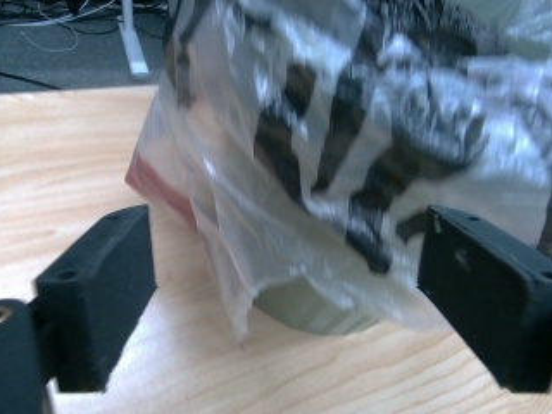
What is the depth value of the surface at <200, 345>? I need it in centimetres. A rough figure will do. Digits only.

25

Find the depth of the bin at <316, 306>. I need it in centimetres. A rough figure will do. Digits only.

24

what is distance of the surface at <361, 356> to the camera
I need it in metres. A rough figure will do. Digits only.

0.27

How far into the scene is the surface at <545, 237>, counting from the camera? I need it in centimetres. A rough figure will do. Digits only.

15

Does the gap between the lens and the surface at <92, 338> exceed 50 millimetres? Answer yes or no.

Yes.

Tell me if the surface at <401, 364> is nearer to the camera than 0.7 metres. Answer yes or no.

Yes.

